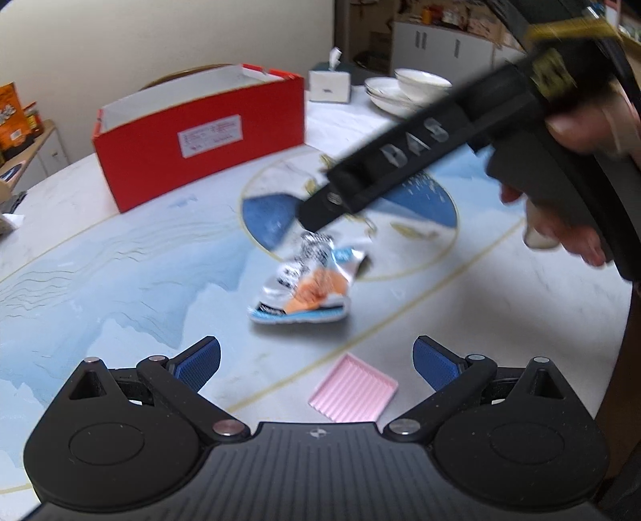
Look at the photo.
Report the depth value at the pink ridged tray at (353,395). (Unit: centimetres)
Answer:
18.0 cm.
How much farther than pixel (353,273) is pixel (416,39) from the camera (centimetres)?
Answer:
160.4 cm.
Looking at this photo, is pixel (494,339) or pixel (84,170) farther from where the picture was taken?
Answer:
Pixel (84,170).
